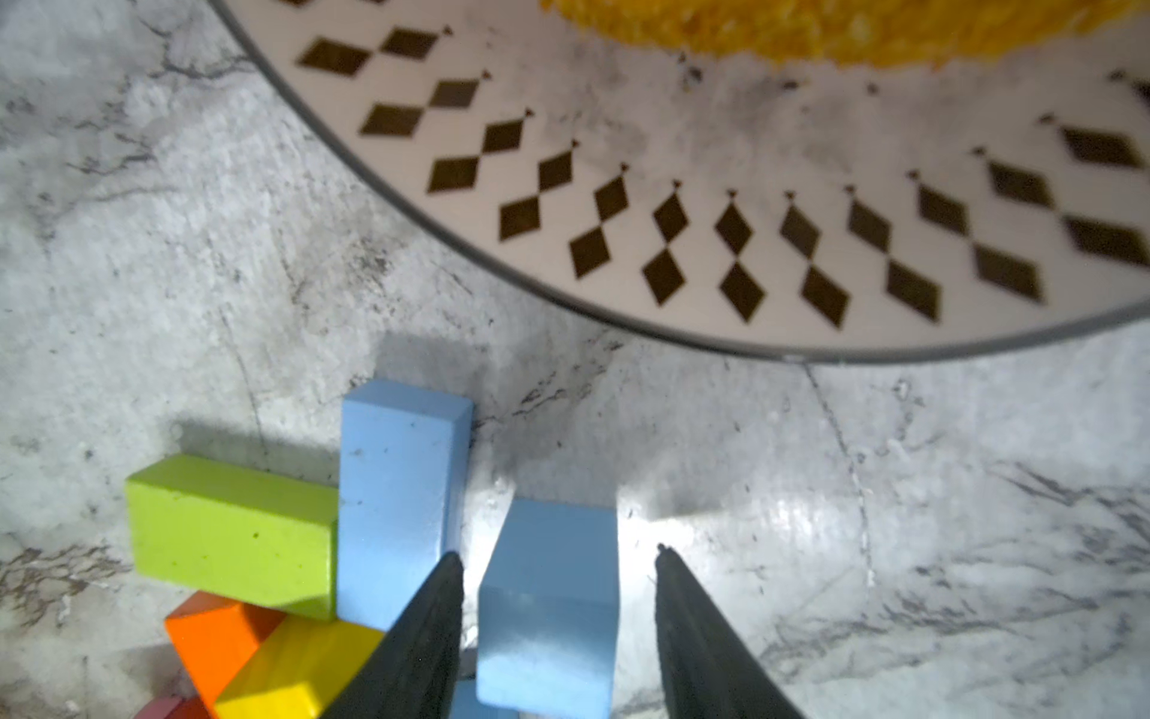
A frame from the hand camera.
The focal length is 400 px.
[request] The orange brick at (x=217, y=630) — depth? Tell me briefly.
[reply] Roughly 12 centimeters from the viewpoint.
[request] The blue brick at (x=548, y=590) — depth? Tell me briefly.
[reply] Roughly 8 centimeters from the viewpoint.
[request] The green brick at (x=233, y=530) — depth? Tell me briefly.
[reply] Roughly 11 centimeters from the viewpoint.
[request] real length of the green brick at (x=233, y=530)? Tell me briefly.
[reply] 6 centimeters.
